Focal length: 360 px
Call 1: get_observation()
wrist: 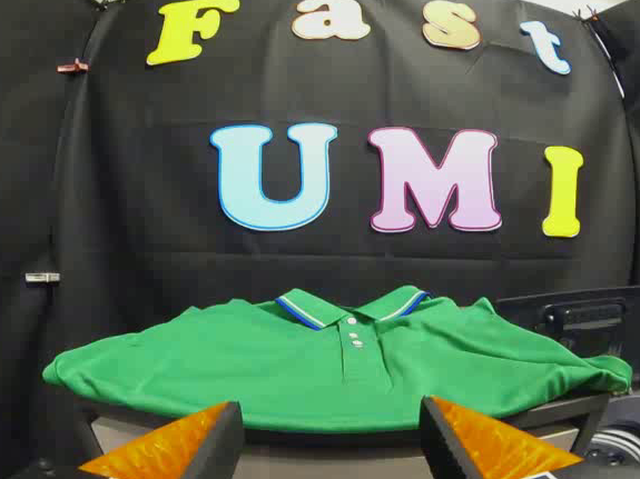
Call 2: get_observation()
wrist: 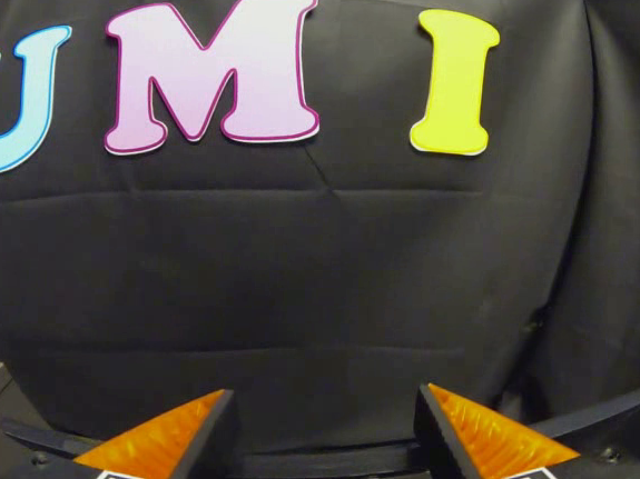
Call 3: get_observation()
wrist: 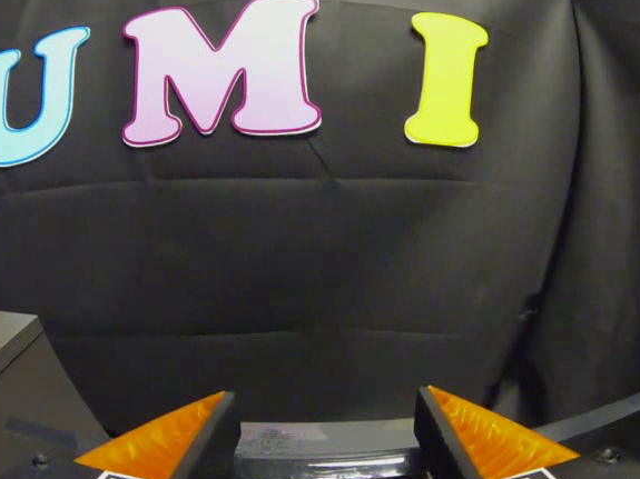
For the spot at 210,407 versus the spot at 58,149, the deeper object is the spot at 58,149.
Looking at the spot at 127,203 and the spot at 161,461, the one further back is the spot at 127,203.
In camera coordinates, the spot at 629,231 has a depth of 20.6 inches.
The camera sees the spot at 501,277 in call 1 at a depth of 35.7 inches.
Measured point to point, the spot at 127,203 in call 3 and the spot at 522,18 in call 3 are 35.5 inches apart.
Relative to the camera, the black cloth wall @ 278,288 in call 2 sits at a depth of 23.8 inches.
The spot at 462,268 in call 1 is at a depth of 35.9 inches.
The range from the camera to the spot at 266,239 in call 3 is 25.0 inches.
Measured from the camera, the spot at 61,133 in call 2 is 19.2 inches away.
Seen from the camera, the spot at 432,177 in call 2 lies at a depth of 22.9 inches.
